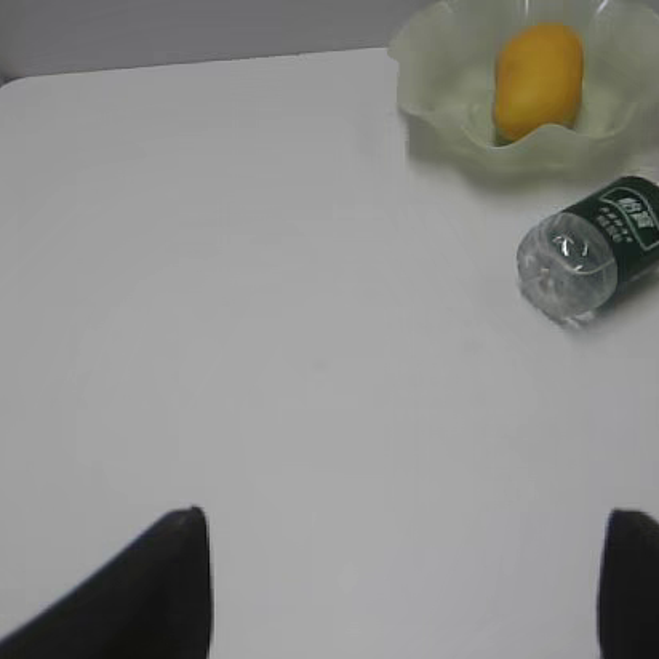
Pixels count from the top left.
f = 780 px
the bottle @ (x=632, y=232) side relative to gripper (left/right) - right
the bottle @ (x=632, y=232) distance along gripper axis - 33 cm
